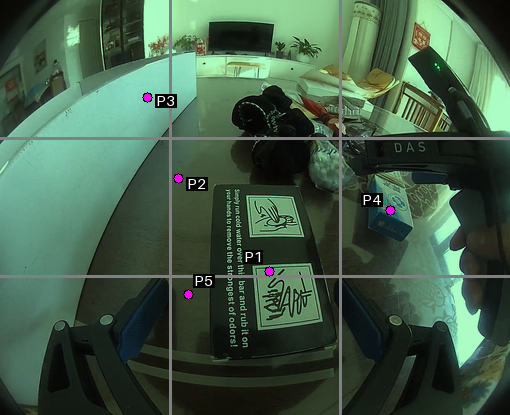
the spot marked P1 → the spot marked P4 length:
127 mm.
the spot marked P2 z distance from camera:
179 mm.
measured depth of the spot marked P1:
93 mm.
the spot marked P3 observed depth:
163 mm.
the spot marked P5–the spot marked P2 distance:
112 mm.
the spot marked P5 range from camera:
116 mm.
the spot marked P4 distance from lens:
139 mm.
